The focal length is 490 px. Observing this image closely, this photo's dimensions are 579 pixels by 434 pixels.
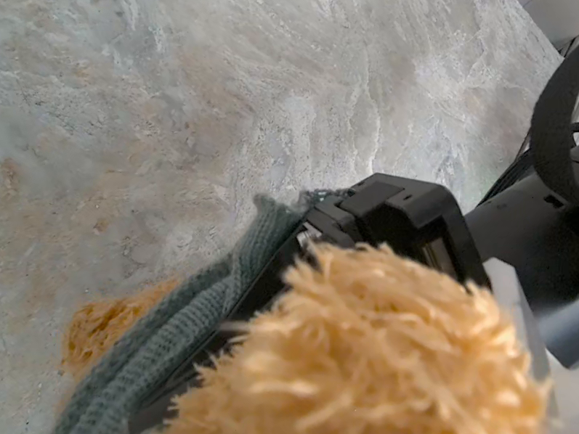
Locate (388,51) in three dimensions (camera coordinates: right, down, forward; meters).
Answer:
(0.103, -0.159, 0.483)

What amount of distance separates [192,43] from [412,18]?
0.246m

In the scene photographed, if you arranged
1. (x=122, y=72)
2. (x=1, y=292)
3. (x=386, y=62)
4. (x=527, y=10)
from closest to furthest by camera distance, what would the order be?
1. (x=1, y=292)
2. (x=122, y=72)
3. (x=386, y=62)
4. (x=527, y=10)

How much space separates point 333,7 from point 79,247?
302 mm

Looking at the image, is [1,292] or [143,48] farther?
[143,48]

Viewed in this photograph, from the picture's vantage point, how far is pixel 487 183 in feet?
1.644

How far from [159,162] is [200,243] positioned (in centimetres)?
6.4

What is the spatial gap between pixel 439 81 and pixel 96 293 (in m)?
0.375

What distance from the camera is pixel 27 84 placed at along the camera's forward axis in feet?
1.163

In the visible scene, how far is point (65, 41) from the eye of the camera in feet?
1.212

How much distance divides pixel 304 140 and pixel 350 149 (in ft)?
0.150

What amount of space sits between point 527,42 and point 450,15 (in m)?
0.130

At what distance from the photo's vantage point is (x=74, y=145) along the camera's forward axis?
35.8cm

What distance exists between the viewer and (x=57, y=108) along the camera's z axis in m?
0.359

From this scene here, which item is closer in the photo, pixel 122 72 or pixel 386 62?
pixel 122 72

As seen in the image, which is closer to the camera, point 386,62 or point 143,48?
point 143,48

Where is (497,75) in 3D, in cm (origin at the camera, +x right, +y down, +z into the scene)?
(24.9, -15.8, 54.3)

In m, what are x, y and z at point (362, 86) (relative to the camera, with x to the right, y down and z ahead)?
(0.072, -0.120, 0.463)

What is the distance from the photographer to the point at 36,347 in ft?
1.080

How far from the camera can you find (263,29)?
43.3 cm

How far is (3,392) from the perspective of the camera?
12.56 inches

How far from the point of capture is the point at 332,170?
1.414 ft

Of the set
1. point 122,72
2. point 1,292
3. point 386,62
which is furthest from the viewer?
point 386,62
